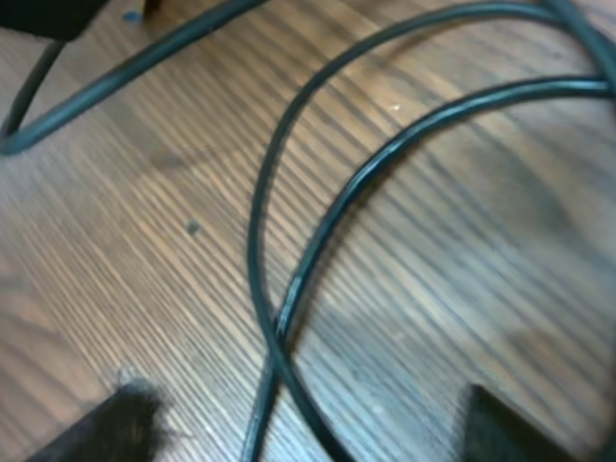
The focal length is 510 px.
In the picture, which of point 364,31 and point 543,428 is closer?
point 543,428

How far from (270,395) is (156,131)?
3.99 inches

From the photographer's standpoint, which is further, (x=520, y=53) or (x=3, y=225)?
(x=3, y=225)

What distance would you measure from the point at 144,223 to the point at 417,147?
0.341ft

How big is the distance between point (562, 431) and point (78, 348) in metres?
0.172

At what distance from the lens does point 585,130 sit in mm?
124

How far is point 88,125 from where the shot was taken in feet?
0.660

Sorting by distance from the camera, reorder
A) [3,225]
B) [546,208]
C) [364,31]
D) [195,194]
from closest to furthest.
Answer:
[546,208]
[364,31]
[195,194]
[3,225]

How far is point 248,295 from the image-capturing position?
0.548ft

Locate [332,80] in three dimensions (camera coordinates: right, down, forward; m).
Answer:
(0.008, -0.046, 0.154)

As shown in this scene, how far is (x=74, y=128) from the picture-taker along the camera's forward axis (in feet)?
0.670

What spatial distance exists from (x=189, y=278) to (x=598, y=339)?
0.412ft

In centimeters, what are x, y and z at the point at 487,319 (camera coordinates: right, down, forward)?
(4.8, 2.3, 13.4)

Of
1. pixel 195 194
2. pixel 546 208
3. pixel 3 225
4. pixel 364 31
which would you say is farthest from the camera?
pixel 3 225

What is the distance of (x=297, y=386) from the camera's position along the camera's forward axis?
0.516ft

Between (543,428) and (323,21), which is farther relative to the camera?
(323,21)

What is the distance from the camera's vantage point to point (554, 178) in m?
0.127

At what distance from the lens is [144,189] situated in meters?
0.187

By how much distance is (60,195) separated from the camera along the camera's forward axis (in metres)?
0.208

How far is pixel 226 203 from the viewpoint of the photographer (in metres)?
0.171

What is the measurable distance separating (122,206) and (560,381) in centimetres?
15.6

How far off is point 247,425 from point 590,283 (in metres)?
0.112

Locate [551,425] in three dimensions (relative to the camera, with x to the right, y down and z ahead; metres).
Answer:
(0.061, 0.049, 0.127)
